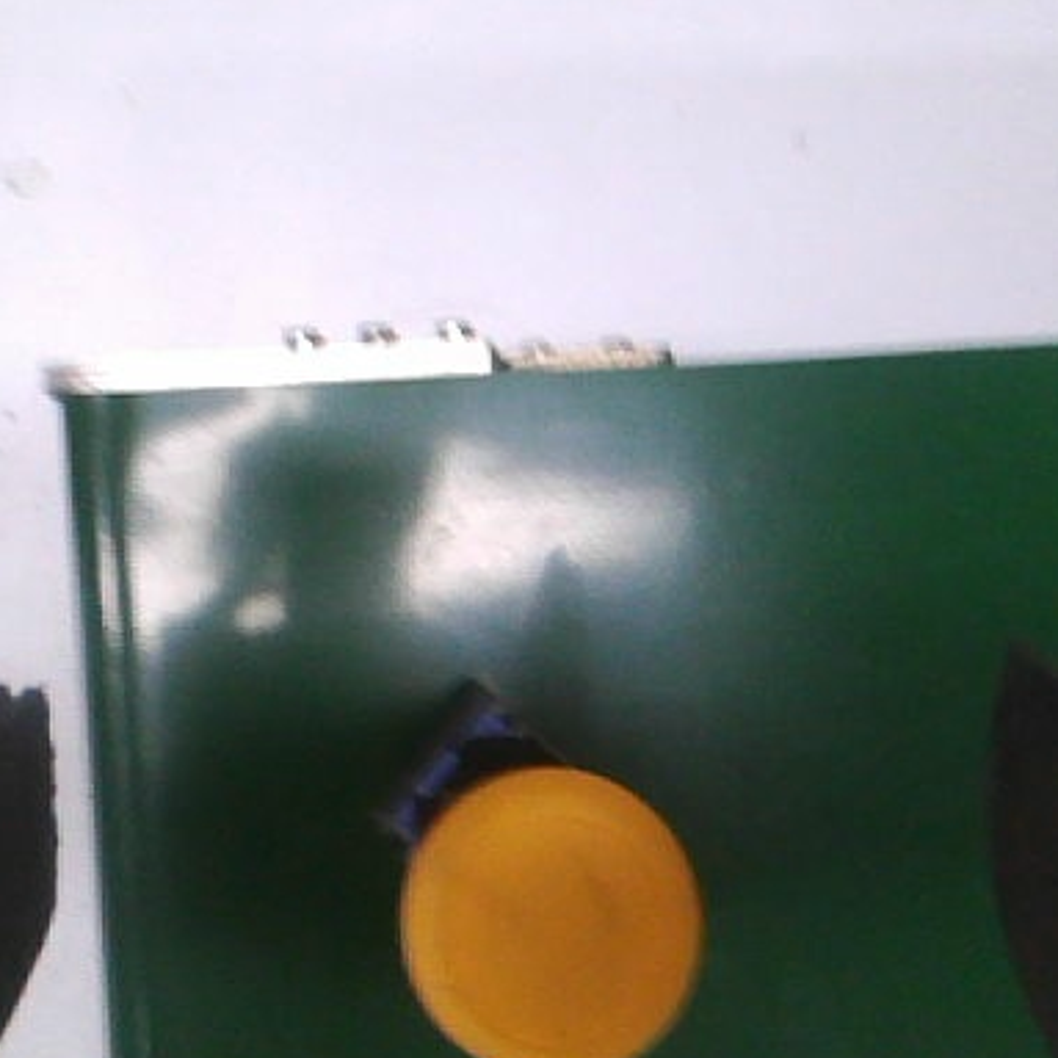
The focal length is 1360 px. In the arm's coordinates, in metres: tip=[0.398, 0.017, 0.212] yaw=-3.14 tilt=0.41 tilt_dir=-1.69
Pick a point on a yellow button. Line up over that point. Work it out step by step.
Yellow button: pixel (551, 904)
Going straight down, the gripper lands at: (466, 678)
Gap right in the image ≈ 0.008 m
Gap up in the image ≈ -0.018 m
Image right, in the arm's axes = (cos(yaw), sin(yaw)) = (cos(-3.14), sin(-3.14)) = (-1.000, -0.002)
Image up, in the arm's axes = (-sin(yaw), cos(yaw)) = (0.002, -1.000)
Move = gap right * image right + gap up * image up = 0.008 * (-1.000, -0.002) + (-0.018) * (0.002, -1.000) = (-0.008, 0.018) m
Target = tip + move = (0.398, 0.017) + (-0.008, 0.018) = (0.390, 0.035) m
Distance to move = sqrt((-0.008)^2 + 0.018^2) = 0.01970 m
Already lined up (within 0.02 m)? 0.01970 < 0.02, so yes
